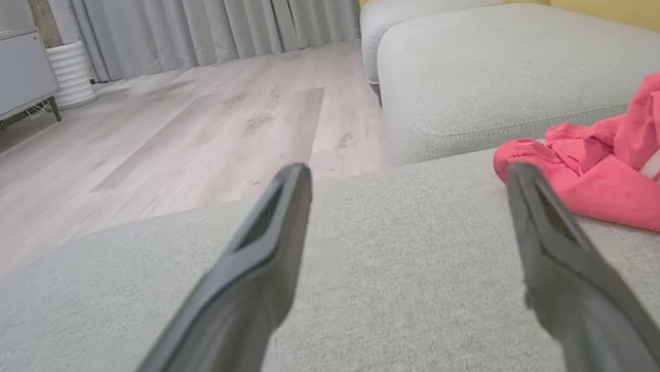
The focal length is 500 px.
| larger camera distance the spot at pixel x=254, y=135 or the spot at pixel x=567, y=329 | The spot at pixel x=254, y=135 |
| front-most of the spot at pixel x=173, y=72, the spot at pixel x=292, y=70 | The spot at pixel x=292, y=70 |
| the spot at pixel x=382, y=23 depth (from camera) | 1.80 metres |
